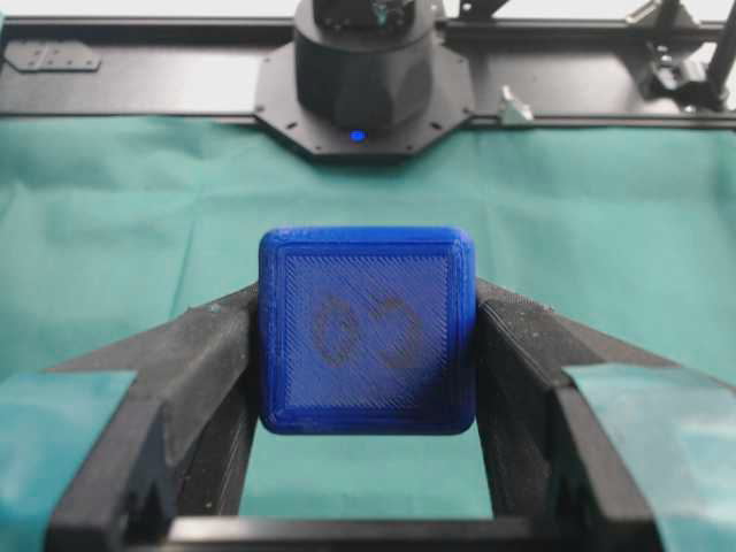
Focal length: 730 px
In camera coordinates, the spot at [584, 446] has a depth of 9.1 cm.
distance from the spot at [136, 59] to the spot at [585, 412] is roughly 72.2 cm
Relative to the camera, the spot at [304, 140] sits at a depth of 61.6 cm.
